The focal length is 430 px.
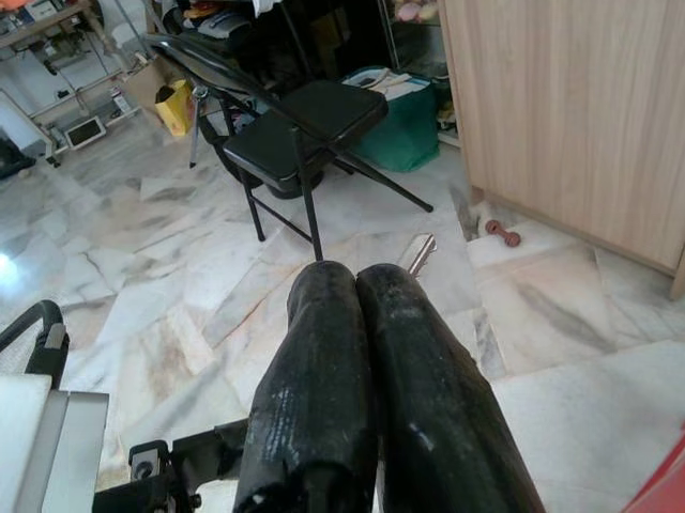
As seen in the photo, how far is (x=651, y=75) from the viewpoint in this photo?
27.78 inches

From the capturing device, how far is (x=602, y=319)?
3.198ft

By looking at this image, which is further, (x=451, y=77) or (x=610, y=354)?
(x=451, y=77)

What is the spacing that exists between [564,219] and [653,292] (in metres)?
0.251

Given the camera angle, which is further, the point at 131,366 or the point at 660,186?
the point at 131,366

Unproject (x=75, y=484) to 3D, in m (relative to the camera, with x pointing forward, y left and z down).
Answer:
(0.113, 0.070, 0.062)

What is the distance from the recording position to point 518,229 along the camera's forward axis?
1234 millimetres

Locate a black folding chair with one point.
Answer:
(309, 122)

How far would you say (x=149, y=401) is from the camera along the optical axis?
1284 mm

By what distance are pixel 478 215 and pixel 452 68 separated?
1.496 feet

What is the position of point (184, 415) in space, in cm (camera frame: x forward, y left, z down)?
(120.3, 44.1, 46.1)

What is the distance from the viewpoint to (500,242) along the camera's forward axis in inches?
48.27

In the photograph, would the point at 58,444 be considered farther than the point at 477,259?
No

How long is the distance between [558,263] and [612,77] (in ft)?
1.633

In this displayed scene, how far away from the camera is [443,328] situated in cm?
7.2

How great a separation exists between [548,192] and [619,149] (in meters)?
0.238

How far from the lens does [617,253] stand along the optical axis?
3.533 ft

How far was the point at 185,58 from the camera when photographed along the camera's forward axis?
3.247ft
